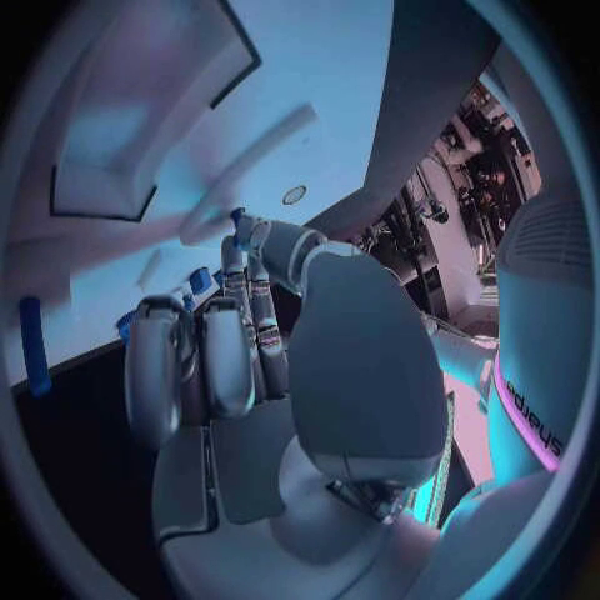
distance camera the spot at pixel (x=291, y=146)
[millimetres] Maybe 85mm.
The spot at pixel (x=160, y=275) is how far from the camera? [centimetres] I'd say 12.7cm.
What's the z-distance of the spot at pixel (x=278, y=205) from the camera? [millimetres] It's 142mm away.
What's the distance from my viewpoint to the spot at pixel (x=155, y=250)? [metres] Roughly 0.098m from the viewpoint.
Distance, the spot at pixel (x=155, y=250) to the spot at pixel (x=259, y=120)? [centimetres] About 10.2cm.
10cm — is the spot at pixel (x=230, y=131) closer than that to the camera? yes
